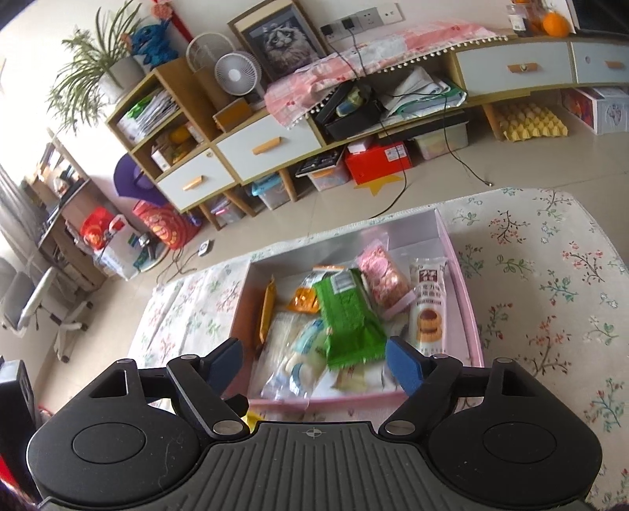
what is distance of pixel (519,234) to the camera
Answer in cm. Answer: Depth: 27.4 cm.
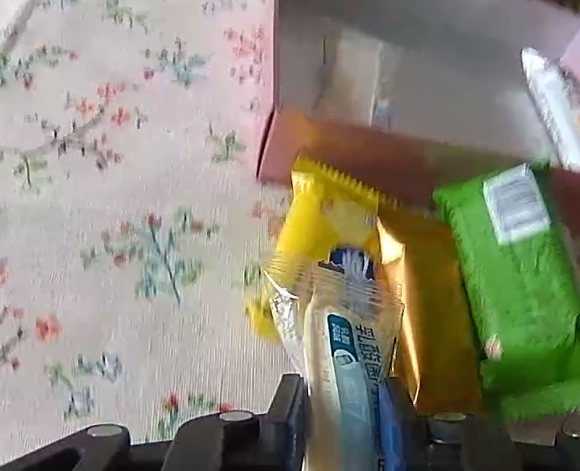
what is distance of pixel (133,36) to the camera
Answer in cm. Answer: Depth: 33.1 cm.
